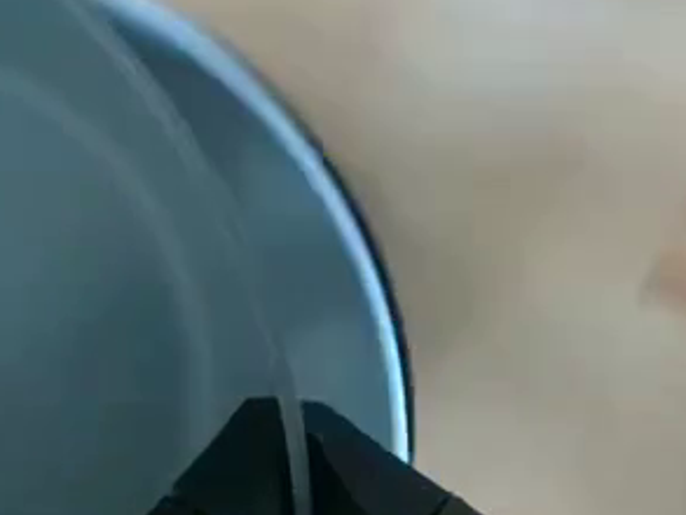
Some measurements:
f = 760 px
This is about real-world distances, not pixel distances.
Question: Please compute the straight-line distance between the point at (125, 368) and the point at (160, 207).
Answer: Somewhere around 28 mm.

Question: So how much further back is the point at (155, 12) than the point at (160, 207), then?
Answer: 61 mm more distance.

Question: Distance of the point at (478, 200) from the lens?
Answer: It's about 172 mm away.

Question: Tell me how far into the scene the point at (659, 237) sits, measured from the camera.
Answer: Depth: 167 mm.

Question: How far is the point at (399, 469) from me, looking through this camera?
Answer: 82 mm from the camera.

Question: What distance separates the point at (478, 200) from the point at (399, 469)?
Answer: I get 99 mm.

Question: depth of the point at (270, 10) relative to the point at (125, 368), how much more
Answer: The point at (270, 10) is farther by 52 mm.

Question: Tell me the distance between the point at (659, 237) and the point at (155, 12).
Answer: Straight line: 121 mm.

